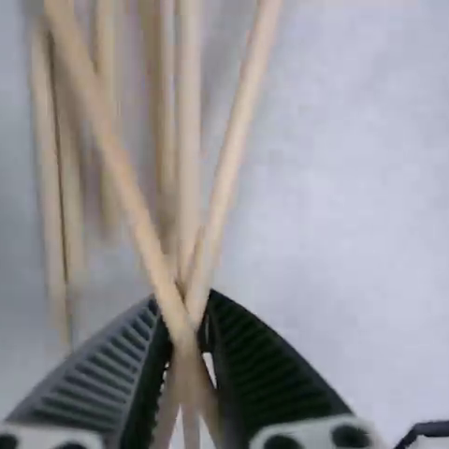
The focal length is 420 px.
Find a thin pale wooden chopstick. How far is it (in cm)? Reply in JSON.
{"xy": [41, 81], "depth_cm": 11.8}
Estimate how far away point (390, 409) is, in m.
0.17
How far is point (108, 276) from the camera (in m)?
0.15
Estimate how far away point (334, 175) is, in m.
0.13
